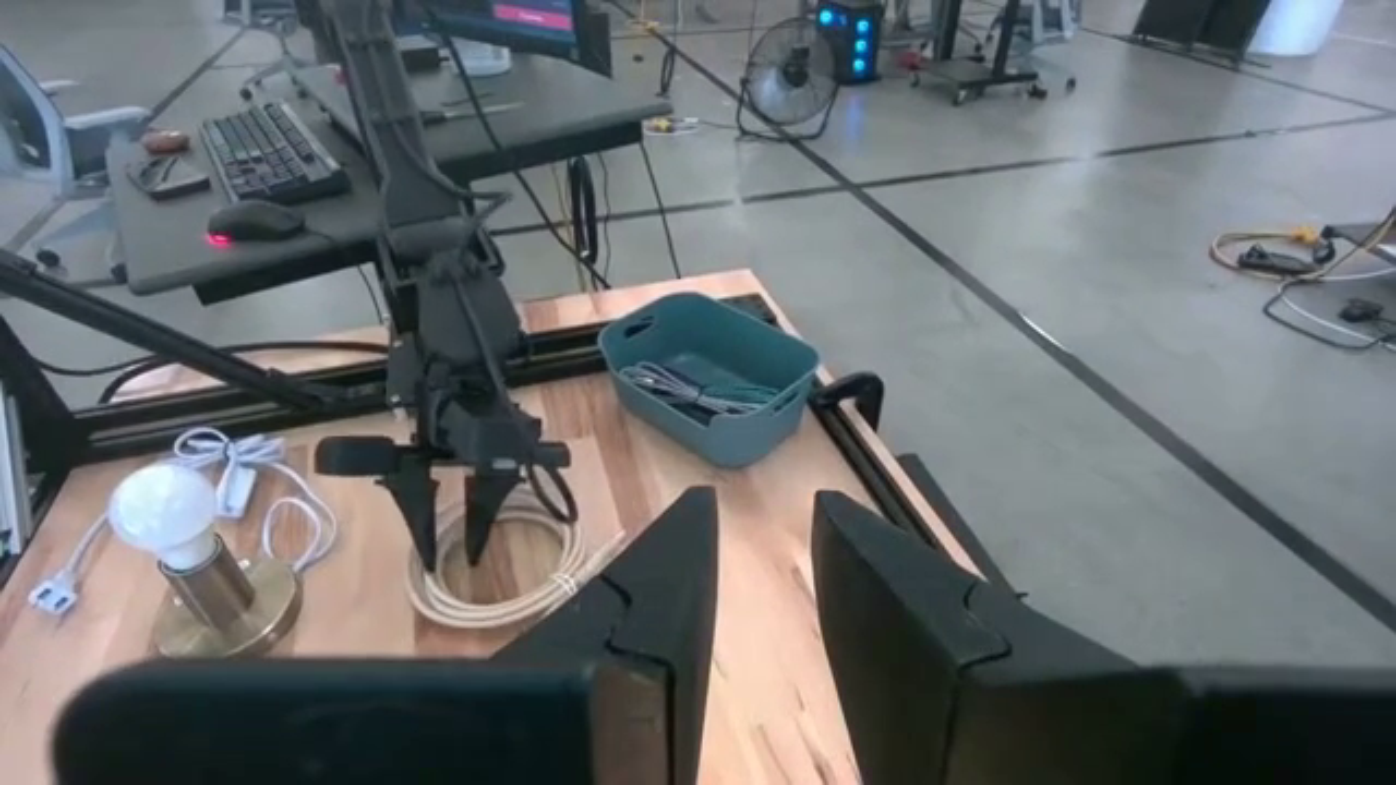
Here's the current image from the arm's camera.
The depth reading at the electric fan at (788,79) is 411.8 cm.
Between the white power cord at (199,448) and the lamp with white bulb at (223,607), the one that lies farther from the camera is the white power cord.
